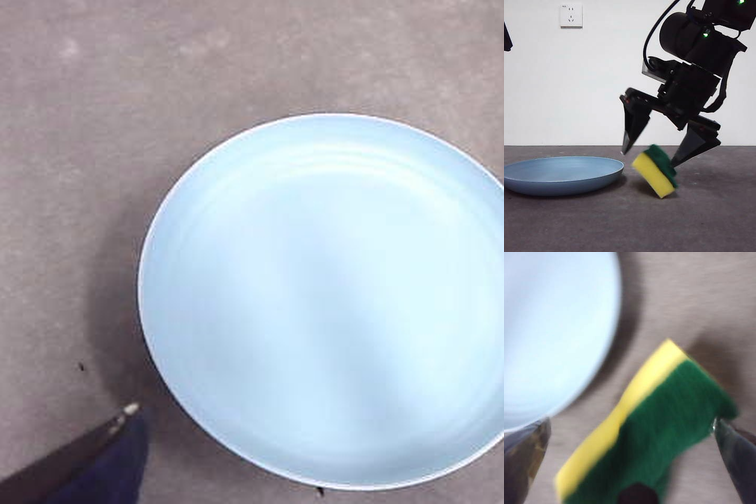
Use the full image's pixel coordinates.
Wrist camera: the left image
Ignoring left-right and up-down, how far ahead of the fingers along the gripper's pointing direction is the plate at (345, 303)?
8.3 in
